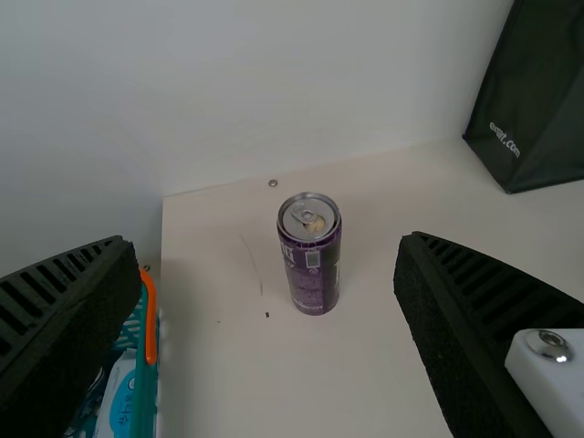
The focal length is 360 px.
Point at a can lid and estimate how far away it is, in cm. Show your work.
Pixel: (308, 218)
Endpoints: (282, 219), (335, 219)
Apparent size = 335 − 282 = 53 px
Real size ≈ 4.6 cm
Depth = focal length × real size / apparent size = 360 × 4.6 / 53 = 31.2 cm
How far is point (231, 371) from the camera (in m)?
0.378
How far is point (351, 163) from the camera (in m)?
0.549
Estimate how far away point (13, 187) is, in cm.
47.1
